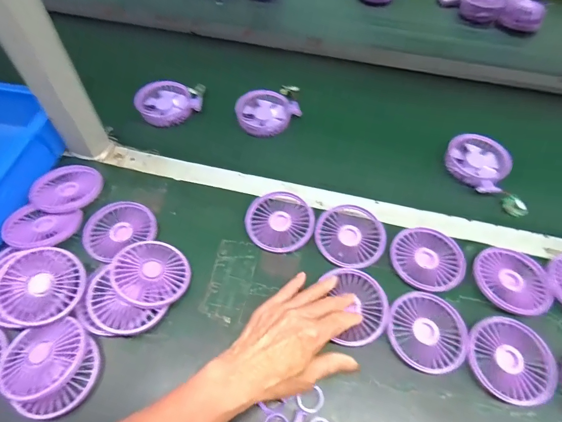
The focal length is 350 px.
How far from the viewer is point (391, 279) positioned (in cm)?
44.1

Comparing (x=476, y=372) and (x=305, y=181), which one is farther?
(x=305, y=181)

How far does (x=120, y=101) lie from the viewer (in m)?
0.64

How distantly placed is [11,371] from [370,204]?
46.8 centimetres

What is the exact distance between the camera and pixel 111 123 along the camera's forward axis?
641 mm

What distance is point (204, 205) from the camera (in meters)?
0.50

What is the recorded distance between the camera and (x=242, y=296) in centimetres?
43.7

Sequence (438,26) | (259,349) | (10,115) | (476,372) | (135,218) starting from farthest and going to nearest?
1. (438,26)
2. (10,115)
3. (135,218)
4. (476,372)
5. (259,349)

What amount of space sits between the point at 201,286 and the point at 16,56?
0.34 metres

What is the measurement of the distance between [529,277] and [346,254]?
0.746 ft

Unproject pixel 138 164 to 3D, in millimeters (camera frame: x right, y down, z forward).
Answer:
(-224, -73, 556)

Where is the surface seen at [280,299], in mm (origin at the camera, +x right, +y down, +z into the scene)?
(-1, 96, 385)

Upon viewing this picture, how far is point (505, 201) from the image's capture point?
1.753 feet

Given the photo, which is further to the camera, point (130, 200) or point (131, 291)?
point (130, 200)

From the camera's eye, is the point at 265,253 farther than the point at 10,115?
No

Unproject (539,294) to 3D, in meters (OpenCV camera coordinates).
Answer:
(0.312, 0.100, 0.429)

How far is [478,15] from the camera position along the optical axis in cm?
82.6

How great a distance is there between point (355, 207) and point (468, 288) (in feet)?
0.57

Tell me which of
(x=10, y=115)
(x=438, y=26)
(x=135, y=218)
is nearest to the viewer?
(x=135, y=218)

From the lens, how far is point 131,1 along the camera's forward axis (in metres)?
0.83

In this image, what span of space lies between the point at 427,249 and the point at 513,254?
110 mm

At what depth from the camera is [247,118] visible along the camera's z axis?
59.4 cm

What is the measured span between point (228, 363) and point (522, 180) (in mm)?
697
